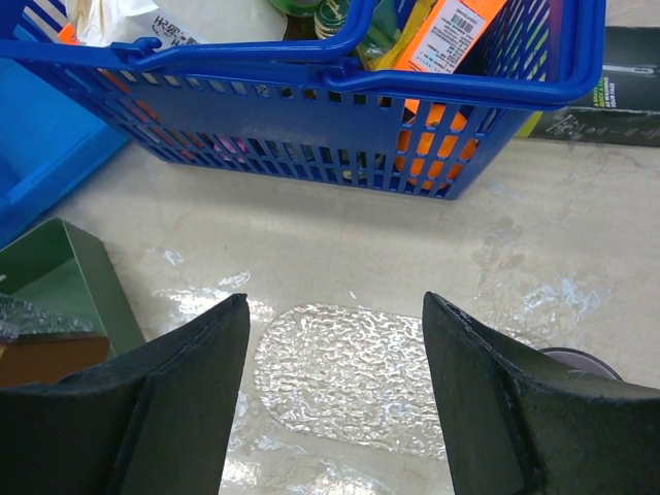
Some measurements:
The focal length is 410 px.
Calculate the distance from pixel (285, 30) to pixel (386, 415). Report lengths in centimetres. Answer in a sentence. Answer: The distance separating pixel (285, 30) and pixel (386, 415) is roughly 32.1cm.
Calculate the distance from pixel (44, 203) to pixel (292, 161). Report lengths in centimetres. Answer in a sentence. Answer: The distance separating pixel (44, 203) and pixel (292, 161) is roughly 27.4cm.
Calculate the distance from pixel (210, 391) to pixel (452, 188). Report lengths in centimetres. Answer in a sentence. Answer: The distance separating pixel (210, 391) and pixel (452, 188) is roughly 31.2cm.
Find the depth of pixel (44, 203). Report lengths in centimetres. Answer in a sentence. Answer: In this image, the depth of pixel (44, 203) is roughly 42.3cm.
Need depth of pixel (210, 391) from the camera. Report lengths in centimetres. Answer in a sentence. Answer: Relative to the camera, pixel (210, 391) sits at a depth of 10.4cm.
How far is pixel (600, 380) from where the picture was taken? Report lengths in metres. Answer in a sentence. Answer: The range from the camera to pixel (600, 380) is 0.073m.
